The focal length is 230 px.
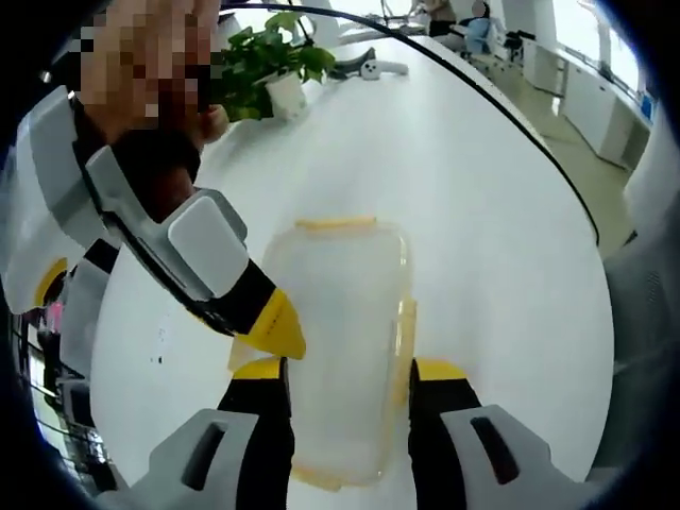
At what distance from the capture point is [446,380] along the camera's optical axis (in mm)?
69

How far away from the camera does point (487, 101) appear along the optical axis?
31.5cm

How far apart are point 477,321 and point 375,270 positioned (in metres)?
0.11

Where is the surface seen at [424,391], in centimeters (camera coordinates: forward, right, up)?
(6.6, 2.8, -4.8)

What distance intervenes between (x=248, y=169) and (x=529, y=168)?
480mm

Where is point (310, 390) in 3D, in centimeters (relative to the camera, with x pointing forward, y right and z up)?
(17.3, -3.1, -12.0)

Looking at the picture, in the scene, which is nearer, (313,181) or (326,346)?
(326,346)

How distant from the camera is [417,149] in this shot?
284mm

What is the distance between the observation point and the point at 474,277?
18.2cm

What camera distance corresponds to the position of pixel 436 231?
216 mm

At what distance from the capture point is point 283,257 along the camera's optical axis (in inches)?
9.99

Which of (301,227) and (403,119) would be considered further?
(403,119)

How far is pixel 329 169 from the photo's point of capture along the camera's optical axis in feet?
1.01

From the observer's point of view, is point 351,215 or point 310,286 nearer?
point 310,286

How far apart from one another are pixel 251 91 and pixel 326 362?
0.51 meters

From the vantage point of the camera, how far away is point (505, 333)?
149 mm

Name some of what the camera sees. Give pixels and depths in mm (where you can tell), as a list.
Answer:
- white table (478, 191): 223 mm
- clear plastic food container (345, 308)
- potted plant (266, 74): 340 mm

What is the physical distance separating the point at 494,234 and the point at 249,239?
29.8 centimetres
